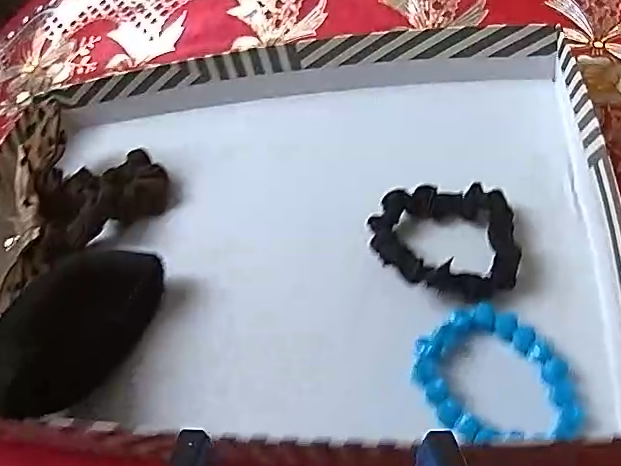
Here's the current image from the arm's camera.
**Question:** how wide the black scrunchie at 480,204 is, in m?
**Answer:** 0.061 m.

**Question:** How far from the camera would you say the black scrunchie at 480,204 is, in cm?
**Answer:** 25.9 cm.

